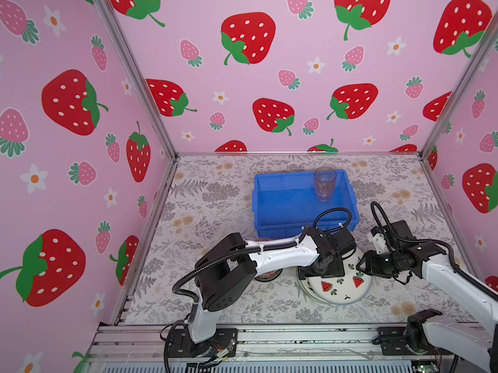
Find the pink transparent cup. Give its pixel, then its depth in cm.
(325, 177), 104.8 cm
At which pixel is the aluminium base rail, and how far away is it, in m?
(116, 351), 0.743 m
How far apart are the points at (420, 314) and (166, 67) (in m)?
1.117
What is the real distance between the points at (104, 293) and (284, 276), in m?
0.557
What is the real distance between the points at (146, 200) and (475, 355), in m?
1.098
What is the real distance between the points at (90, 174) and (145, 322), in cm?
46.6
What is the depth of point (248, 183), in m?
1.137
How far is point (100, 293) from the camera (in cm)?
79.1
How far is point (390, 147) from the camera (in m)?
1.257
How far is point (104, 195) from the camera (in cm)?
81.2
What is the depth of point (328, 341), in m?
0.773
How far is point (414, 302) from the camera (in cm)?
82.7
